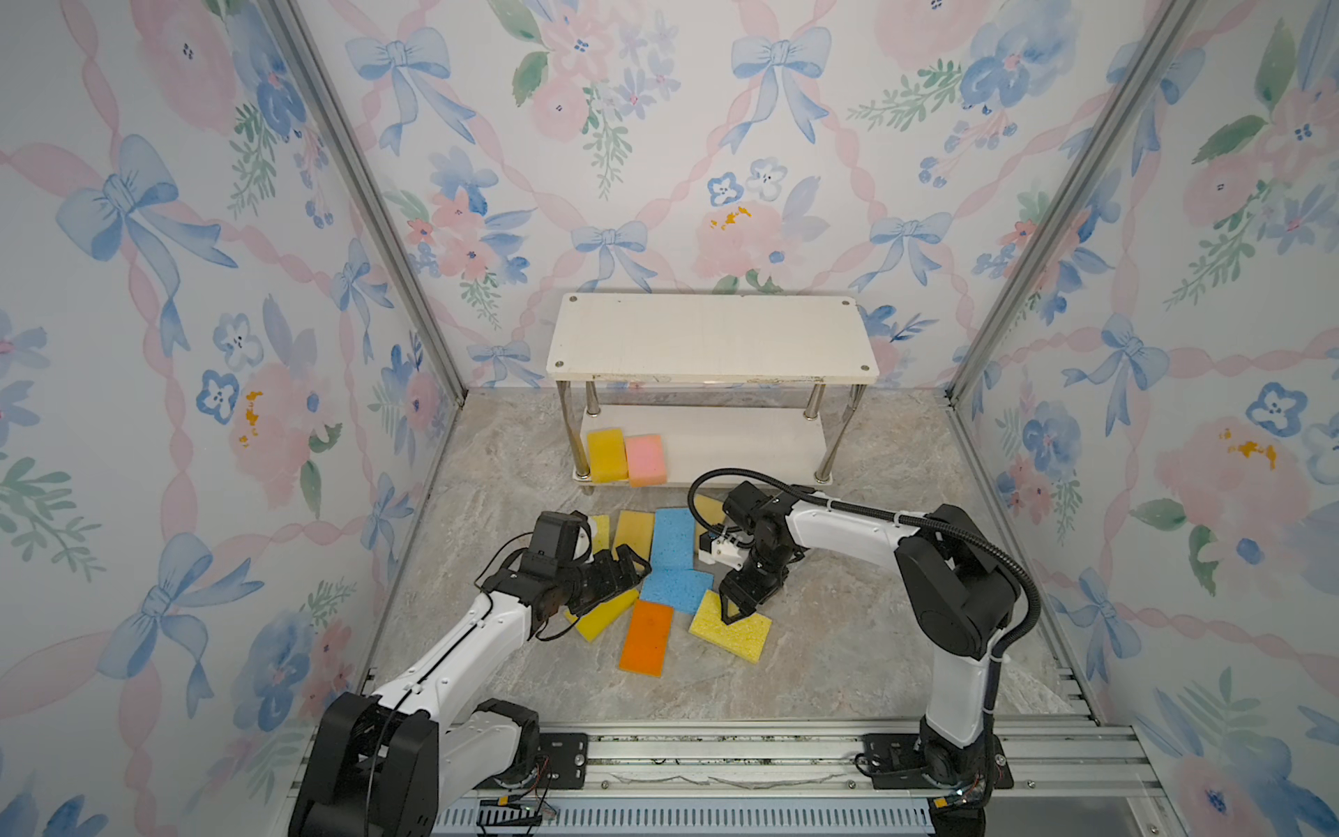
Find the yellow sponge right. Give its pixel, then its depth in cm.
(608, 462), 98.7 cm
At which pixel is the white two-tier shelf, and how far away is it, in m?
(763, 376), 0.774 m
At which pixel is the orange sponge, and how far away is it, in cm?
(645, 645), 85.6 cm
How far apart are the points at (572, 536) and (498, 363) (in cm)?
66.0
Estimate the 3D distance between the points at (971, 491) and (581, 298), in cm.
85.4
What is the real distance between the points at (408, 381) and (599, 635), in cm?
64.3
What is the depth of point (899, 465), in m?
1.106
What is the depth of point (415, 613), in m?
0.899
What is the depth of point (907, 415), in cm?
119.4
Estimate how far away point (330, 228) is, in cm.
81.5
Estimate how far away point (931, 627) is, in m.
0.537
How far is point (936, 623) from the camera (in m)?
0.526
